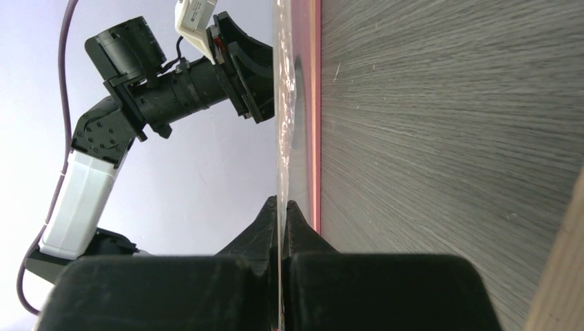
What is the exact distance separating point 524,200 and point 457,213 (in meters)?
0.04

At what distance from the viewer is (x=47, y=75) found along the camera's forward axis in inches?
26.82

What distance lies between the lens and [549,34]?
9.4 centimetres

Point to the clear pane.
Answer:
(281, 138)

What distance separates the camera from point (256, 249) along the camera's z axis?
3.24 inches

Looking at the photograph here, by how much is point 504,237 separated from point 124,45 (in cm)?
36.5

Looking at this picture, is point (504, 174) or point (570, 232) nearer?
point (570, 232)

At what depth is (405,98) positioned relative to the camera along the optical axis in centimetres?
17.9

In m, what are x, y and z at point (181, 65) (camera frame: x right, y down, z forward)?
(-0.125, -0.121, 0.347)

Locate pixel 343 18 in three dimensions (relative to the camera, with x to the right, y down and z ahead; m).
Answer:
(0.050, -0.136, 0.267)

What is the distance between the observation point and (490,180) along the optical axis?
4.80 inches

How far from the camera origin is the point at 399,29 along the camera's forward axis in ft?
0.58

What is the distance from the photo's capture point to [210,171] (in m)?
0.81

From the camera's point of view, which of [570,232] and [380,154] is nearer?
[570,232]

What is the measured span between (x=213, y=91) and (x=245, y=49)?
69 mm

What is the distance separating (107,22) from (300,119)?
58.6 cm

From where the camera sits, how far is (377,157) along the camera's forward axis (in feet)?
0.73

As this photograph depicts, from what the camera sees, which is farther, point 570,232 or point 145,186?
point 145,186
